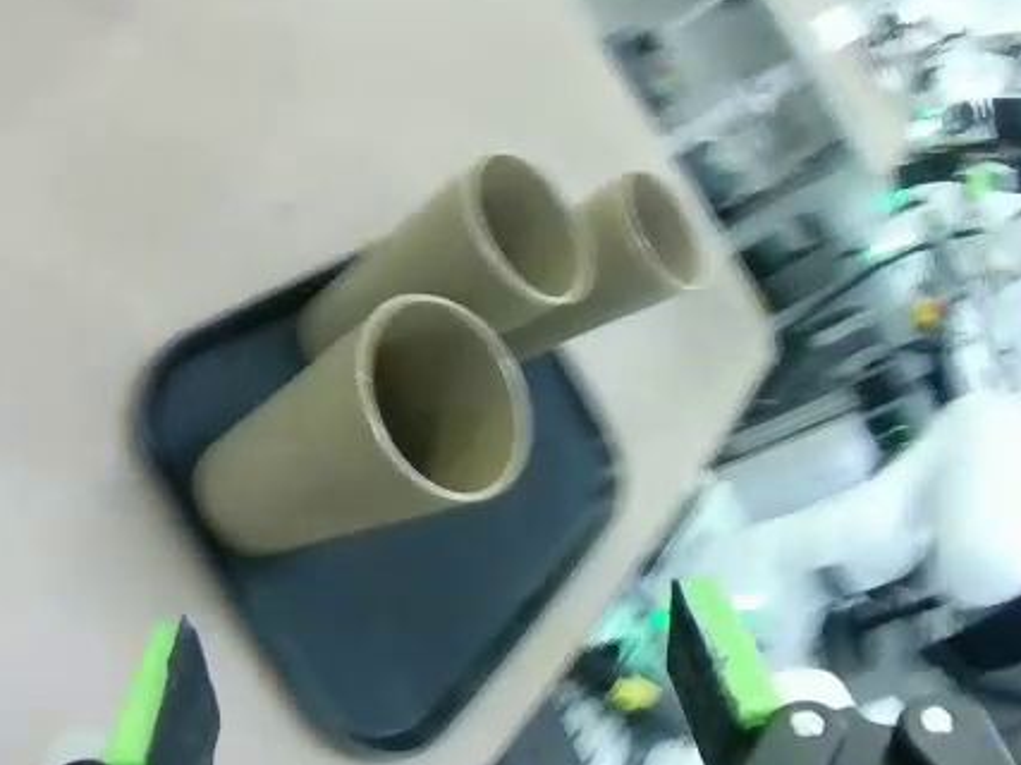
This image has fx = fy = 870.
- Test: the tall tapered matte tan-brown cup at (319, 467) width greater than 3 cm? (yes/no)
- Yes
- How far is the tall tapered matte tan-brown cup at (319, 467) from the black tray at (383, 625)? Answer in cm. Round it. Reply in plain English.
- About 17 cm apart.
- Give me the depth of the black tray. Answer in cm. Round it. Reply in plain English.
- Approximately 46 cm.
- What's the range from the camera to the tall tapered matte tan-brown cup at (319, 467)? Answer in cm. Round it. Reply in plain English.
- Around 34 cm.
